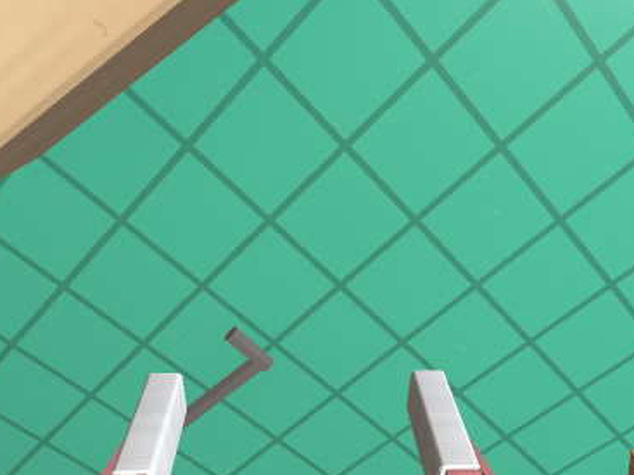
Guess how far the hex key at [234, 379] is from the lens. Use inches. Number only.
7.3
In this picture, how far from the camera is point [263, 197]? Use inches. Number only.
6.6
Let me know the depth of point [626, 213]. Use inches. Number only.
6.8
If you measured straight from point [263, 197] to point [624, 291] with a ruler, what would you get? Use inches. Number only.
5.1
depth of point [277, 437] relative to point [311, 228], how much more
Use inches. Number only.
1.3
distance from camera to point [201, 432]? Use inches. Number only.
8.0
